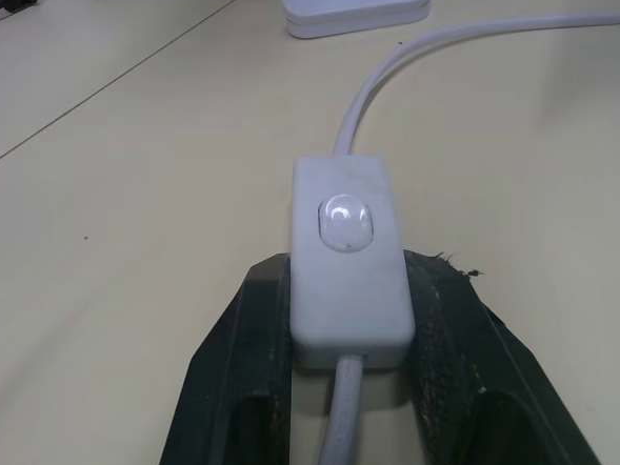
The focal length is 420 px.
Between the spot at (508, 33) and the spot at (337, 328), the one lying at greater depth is the spot at (508, 33).
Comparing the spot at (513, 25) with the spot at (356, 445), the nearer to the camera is the spot at (356, 445).
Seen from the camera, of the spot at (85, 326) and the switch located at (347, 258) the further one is the spot at (85, 326).
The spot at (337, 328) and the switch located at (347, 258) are 16 millimeters apart.
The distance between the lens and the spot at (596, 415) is 78 millimeters.
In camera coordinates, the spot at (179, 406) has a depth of 63 millimeters.
